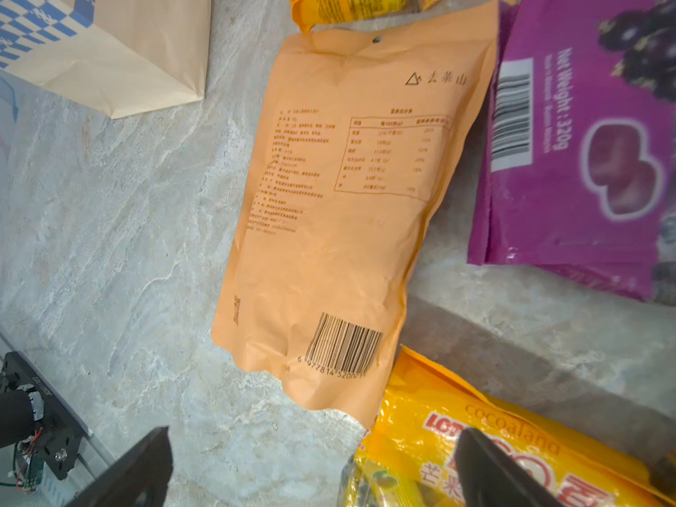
[INFO] wrist cam up-down from the gripper axis to the purple grape-printed pack at x=584, y=154 (centimeters; count down as positive): -7
[INFO] the purple grape-printed pack at x=584, y=154 lateral side relative to the gripper: right
[INFO] remaining TCP advance to the purple grape-printed pack at x=584, y=154 (centimeters): 8
